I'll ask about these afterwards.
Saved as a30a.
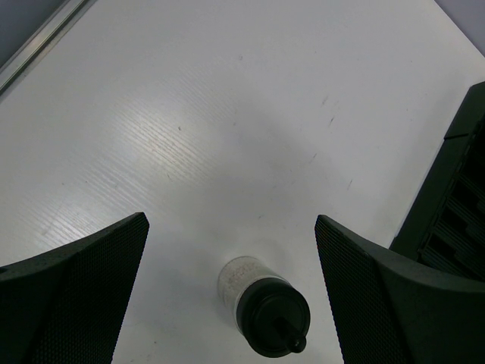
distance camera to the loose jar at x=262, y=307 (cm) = 24
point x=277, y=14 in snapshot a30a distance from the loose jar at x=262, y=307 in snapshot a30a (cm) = 34
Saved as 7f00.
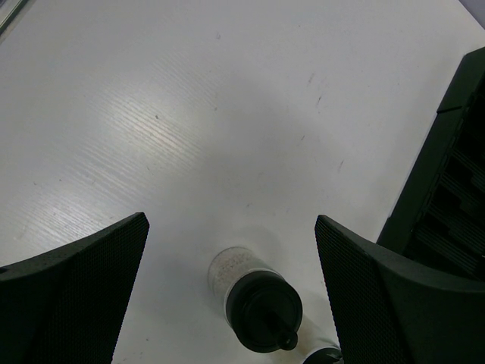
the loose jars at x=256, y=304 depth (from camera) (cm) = 24
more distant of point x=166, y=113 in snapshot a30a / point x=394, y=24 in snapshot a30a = point x=394, y=24 in snapshot a30a
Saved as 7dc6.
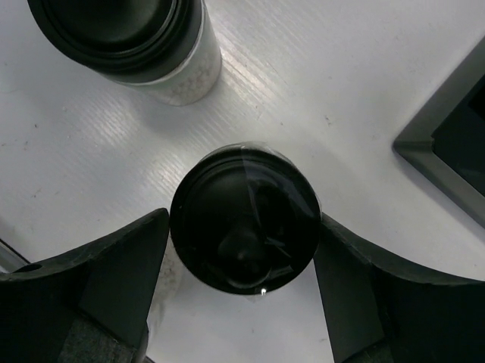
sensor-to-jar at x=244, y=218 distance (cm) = 12
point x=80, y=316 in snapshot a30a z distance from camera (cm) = 9
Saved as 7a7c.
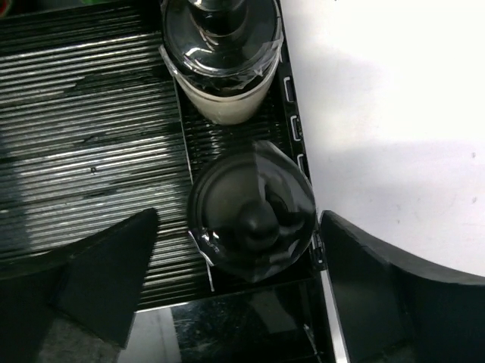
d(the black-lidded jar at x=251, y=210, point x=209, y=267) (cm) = 15
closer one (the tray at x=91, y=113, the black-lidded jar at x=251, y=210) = black-lidded jar
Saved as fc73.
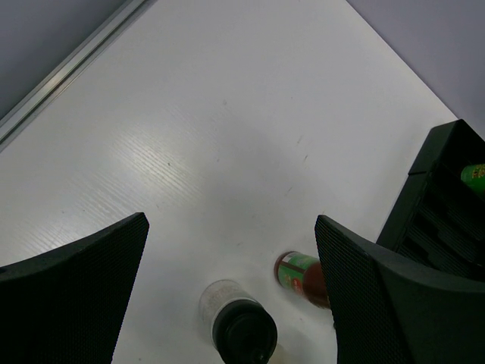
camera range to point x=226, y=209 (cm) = 40
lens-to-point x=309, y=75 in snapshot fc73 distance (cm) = 45
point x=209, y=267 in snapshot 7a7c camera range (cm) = 24
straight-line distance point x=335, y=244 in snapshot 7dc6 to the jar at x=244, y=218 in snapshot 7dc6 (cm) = 4
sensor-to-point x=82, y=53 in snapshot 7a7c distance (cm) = 24
